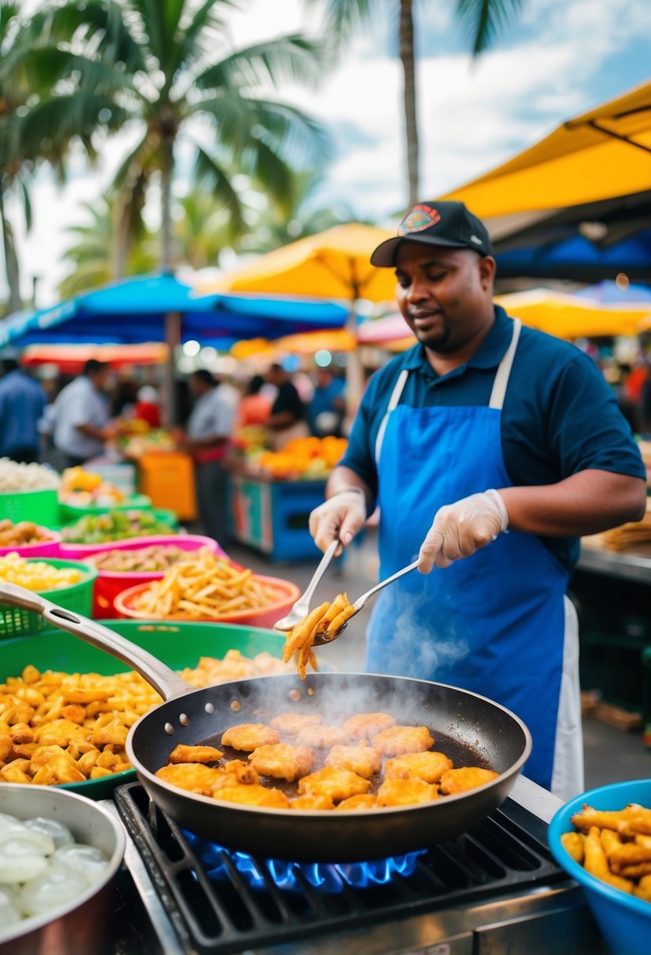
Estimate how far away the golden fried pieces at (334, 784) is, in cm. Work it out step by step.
Endpoints: (302, 777), (367, 792)
Real size ~ 13.4 cm
Apparent size = sqrt((367 - 302)**2 + (792 - 777)**2) = 67 px
Focal length ~ 760 px
Distance from the camera = focal length * real size / apparent size = 760 * 13.4 / 67 = 152.0 cm
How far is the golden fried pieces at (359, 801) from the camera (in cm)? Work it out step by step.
Endpoints: (336, 807), (377, 801)
Real size ~ 7.9 cm
Apparent size = sqrt((377 - 336)**2 + (807 - 801)**2) = 41 px
Distance from the camera = focal length * real size / apparent size = 760 * 7.9 / 41 = 146.4 cm
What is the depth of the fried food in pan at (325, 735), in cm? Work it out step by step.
Endpoints: (295, 739), (348, 739)
Real size ~ 12.6 cm
Apparent size = 348 - 295 = 53 px
Distance from the camera = focal length * real size / apparent size = 760 * 12.6 / 53 = 180.7 cm
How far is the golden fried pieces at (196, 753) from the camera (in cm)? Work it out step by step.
Endpoints: (170, 754), (223, 755)
Real size ~ 11.8 cm
Apparent size = sqrt((223 - 170)**2 + (755 - 754)**2) = 53 px
Distance from the camera = focal length * real size / apparent size = 760 * 11.8 / 53 = 169.2 cm
